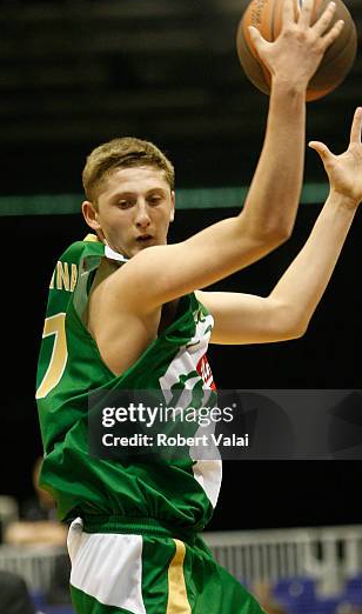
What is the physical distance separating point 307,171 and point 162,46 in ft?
5.71

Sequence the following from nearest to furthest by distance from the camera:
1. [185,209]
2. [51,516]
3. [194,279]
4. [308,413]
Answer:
[194,279] < [308,413] < [51,516] < [185,209]

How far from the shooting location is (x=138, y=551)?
6.03 metres

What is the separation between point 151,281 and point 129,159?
0.81 meters

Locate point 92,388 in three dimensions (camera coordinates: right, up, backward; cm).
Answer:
(-22, -20, -619)

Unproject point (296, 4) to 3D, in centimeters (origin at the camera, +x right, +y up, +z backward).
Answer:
(25, 66, -545)

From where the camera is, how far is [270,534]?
837 inches

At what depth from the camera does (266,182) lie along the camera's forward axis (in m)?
5.23

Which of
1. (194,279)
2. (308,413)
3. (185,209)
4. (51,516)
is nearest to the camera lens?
(194,279)

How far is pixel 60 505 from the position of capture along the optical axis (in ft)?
20.5

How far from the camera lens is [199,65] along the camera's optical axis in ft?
75.9

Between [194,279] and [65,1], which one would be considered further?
[65,1]

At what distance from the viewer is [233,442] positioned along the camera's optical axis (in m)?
7.90

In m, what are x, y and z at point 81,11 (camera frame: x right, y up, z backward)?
(-0.83, 2.48, -20.99)

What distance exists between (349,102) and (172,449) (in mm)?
17593

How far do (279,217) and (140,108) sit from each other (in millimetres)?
19088

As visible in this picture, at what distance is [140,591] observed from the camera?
6.00 metres

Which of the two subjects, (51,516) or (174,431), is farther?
(51,516)

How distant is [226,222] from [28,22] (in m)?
16.0

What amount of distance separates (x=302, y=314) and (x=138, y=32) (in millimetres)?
14854

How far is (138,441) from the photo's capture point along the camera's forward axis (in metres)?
6.18

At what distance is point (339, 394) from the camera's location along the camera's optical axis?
23.9 m

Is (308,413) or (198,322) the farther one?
(308,413)
